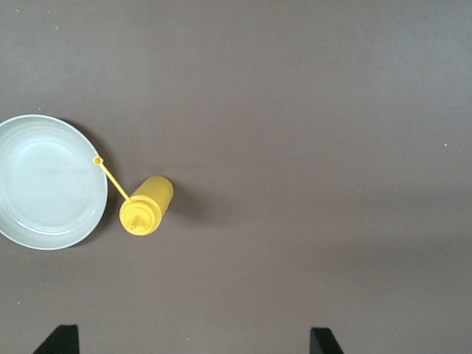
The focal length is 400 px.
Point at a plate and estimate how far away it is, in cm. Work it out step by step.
Location: (41, 190)
Opposite edges: (39, 115), (39, 249)
Size in the image = 249 - 115 = 134 px
Physical size: about 20.0 cm
Distance from the camera = focal length * physical size / size in the image = 400 * 20.0 / 134 = 59.7 cm
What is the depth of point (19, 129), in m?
0.564
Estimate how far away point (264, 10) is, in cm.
52.9
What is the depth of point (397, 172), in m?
0.569
